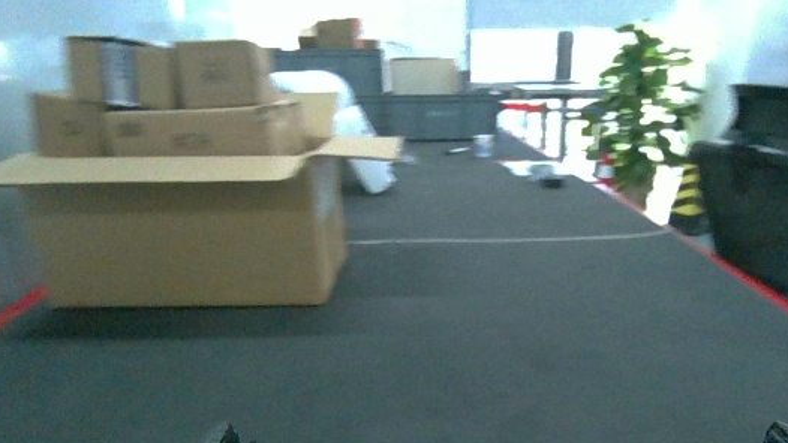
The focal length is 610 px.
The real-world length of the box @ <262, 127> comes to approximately 30.2 cm.
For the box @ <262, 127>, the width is 6.6 cm.
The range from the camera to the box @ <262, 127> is 92.5 cm.
